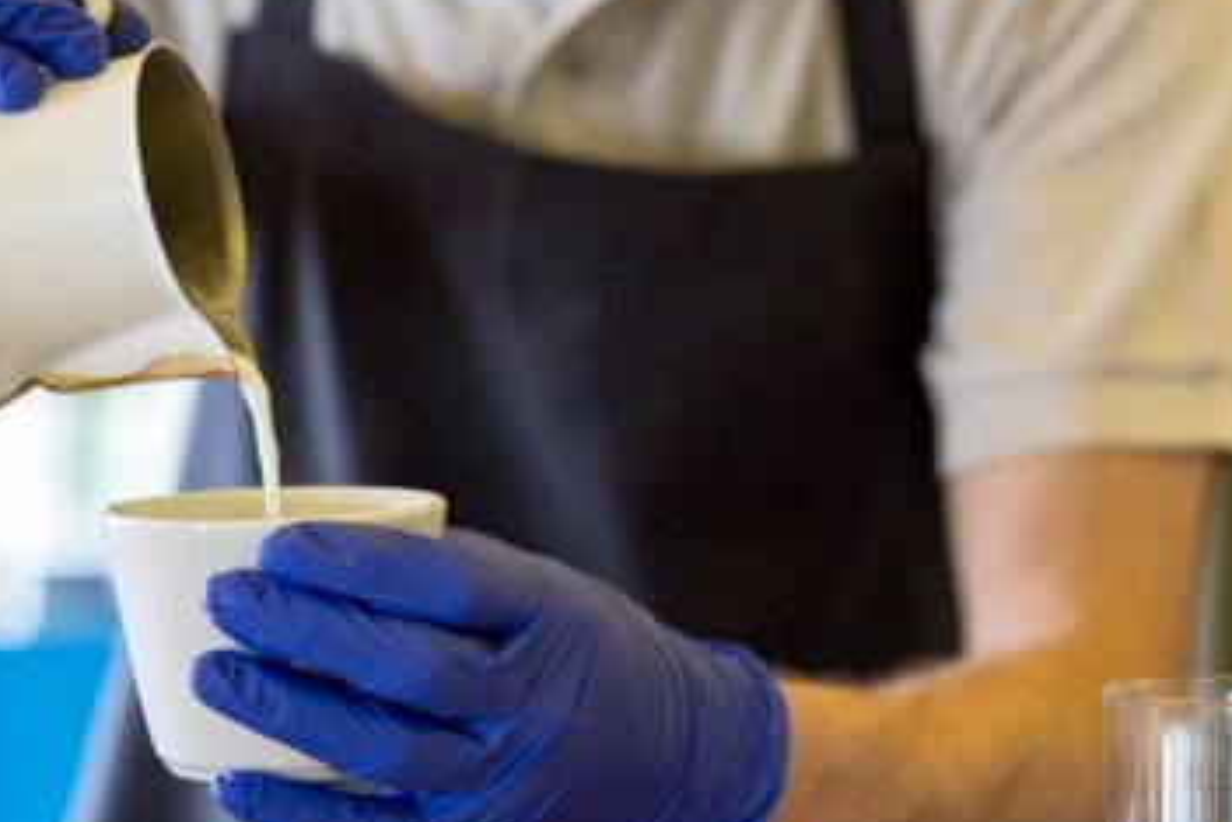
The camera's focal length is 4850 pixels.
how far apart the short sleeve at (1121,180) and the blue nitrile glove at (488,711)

Around 0.44 m.

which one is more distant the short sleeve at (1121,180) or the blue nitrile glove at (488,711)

The short sleeve.

